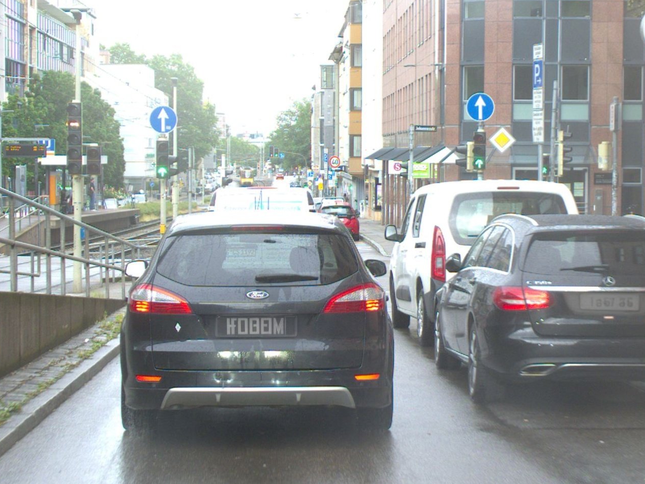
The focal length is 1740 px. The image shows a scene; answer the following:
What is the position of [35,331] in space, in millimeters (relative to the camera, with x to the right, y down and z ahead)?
(-2494, 774, 15102)

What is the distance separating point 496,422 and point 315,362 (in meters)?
2.58

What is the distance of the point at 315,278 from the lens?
10.6 metres

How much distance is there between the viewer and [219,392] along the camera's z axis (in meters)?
10.6

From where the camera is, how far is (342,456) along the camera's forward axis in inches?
419

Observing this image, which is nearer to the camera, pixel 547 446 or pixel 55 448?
pixel 55 448

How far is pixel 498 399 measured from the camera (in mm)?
12972

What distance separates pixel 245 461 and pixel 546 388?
3003mm

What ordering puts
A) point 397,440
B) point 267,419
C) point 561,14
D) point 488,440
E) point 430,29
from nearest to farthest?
point 267,419
point 397,440
point 488,440
point 561,14
point 430,29

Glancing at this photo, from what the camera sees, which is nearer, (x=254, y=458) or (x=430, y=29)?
(x=254, y=458)

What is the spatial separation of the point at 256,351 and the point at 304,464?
0.74 meters

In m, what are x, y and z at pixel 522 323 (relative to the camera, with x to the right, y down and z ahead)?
(1.46, 0.59, 12.69)

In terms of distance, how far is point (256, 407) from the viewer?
415 inches

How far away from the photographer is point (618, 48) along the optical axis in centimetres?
5639

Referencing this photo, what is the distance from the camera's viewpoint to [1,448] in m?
10.6

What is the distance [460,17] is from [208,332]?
5029 centimetres

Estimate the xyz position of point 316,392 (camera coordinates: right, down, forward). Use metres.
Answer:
(-0.04, 0.90, 10.56)

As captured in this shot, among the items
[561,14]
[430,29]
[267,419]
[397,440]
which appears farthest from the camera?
[430,29]

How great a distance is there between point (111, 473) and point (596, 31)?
48177 millimetres

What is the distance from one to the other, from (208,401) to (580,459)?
2317mm

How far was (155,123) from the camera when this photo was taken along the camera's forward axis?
3737 centimetres

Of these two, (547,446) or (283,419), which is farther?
(547,446)

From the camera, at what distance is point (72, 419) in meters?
12.6
